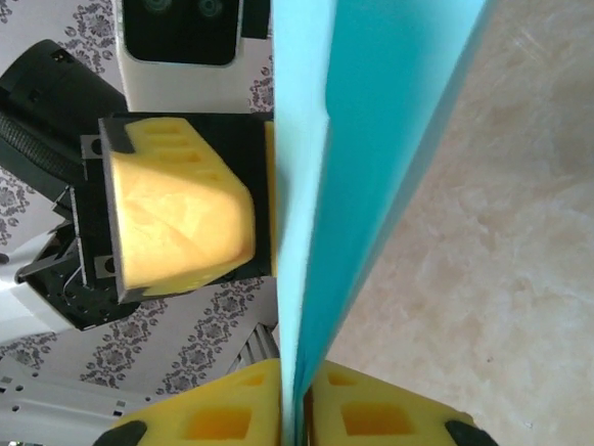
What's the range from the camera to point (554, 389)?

The depth is 27.9 cm.

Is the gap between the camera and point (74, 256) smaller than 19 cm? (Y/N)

N

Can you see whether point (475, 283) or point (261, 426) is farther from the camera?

That's point (475, 283).

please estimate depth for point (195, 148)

It's about 10.7 cm away.

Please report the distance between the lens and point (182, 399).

It's roughly 7.1 cm from the lens.

